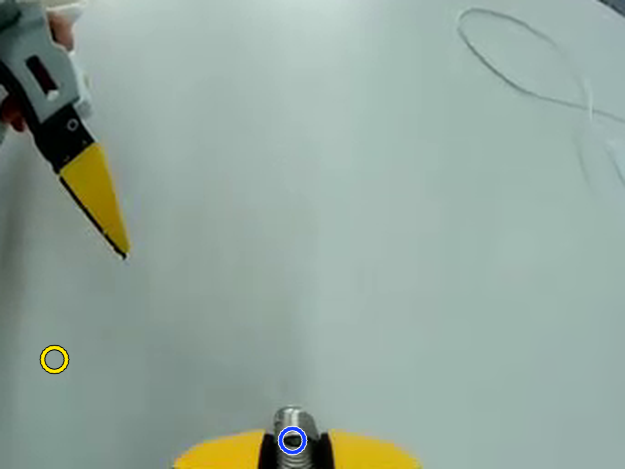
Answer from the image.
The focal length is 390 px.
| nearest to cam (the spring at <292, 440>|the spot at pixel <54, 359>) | The spring at <292, 440> |
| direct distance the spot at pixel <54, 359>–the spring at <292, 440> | 6 inches |
